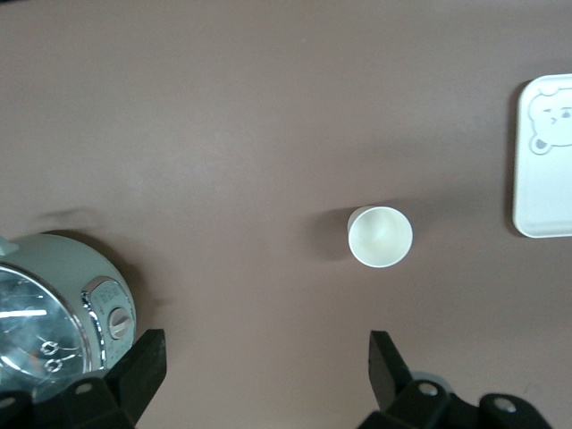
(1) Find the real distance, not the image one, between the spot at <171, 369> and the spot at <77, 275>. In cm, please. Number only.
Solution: 22.3
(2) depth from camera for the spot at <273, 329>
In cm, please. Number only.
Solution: 53.8
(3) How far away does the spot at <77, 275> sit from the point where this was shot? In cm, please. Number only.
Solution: 43.5
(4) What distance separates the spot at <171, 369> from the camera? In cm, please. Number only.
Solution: 55.5
